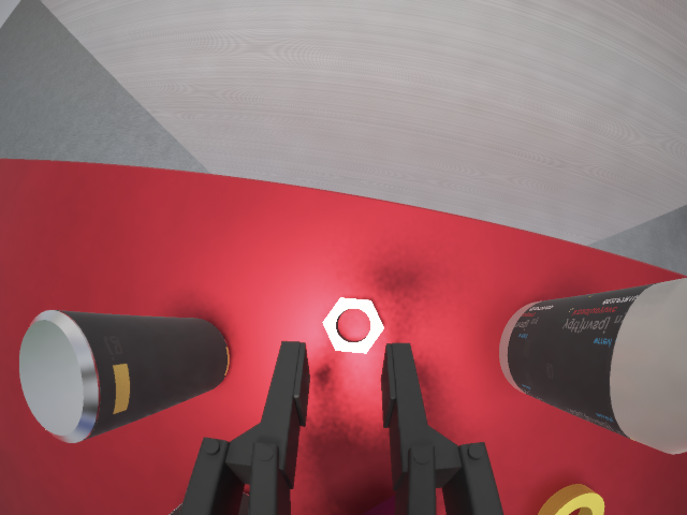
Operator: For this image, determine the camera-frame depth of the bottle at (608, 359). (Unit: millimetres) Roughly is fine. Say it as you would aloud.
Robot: Ninety-five millimetres
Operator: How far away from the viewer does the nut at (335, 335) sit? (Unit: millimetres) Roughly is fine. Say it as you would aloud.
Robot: Two hundred millimetres
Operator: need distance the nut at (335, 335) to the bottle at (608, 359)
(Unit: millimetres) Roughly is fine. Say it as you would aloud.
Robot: One hundred forty-seven millimetres
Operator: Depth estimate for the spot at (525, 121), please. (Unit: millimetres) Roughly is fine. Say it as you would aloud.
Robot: Four hundred forty-three millimetres
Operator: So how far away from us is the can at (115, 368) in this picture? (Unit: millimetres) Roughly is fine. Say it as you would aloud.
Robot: One hundred three millimetres
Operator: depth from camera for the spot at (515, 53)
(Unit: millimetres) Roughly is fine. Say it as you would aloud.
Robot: Three hundred twenty millimetres
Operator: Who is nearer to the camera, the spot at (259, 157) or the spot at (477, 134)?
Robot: The spot at (477, 134)
